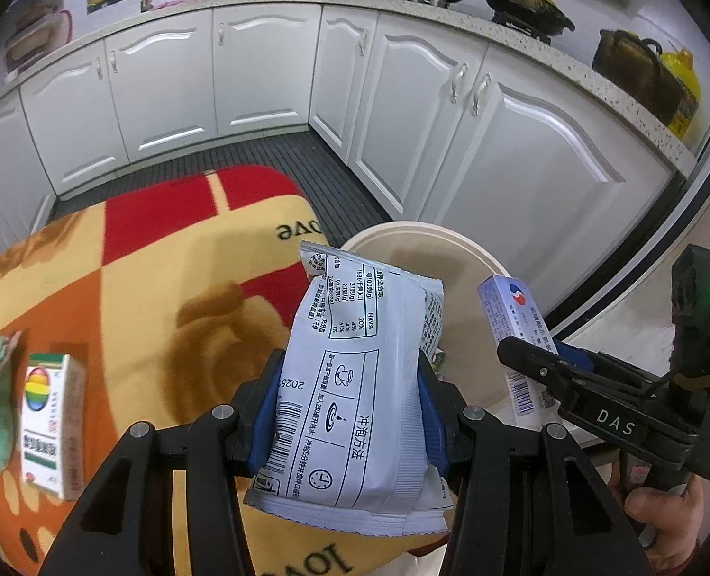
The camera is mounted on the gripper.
depth to the surface at column 556, row 266 ... 49.3 cm.
viewer distance to the surface at column 112, row 413 ... 13.4 cm.
viewer distance to the surface at column 304, row 115 ... 128.6 cm.
the surface at column 178, row 241 depth from viewpoint ... 22.2 cm.
the surface at column 575, row 273 depth ... 45.4 cm.
